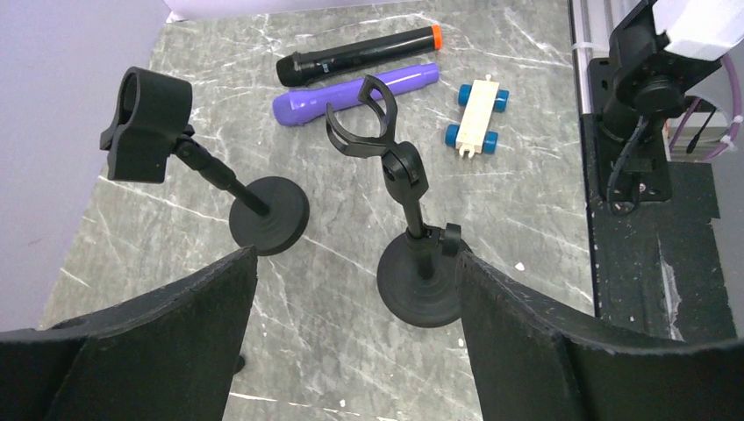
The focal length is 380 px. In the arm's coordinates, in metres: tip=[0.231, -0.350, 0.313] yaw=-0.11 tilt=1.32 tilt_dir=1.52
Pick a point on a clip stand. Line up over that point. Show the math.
Clip stand: pixel (427, 310)
Spot straight below the gripper: (423, 340)
Gap right in the picture: about 0.007 m
Gap up in the picture: about 0.028 m
Picture right, in the arm's axes = (cos(yaw), sin(yaw)) = (cos(-0.11), sin(-0.11)) = (0.994, -0.110)
Picture up, in the arm's axes = (-sin(yaw), cos(yaw)) = (0.110, 0.994)
Move = gap right * picture right + gap up * picture up = 0.007 * (0.994, -0.110) + 0.028 * (0.110, 0.994) = (0.010, 0.027) m
Target = tip + move = (0.231, -0.350) + (0.010, 0.027) = (0.241, -0.323) m
Distance to move = sqrt(0.010^2 + 0.027^2) = 0.029 m
Already lined up (within 0.02 m)? 0.029 >= 0.02, so no
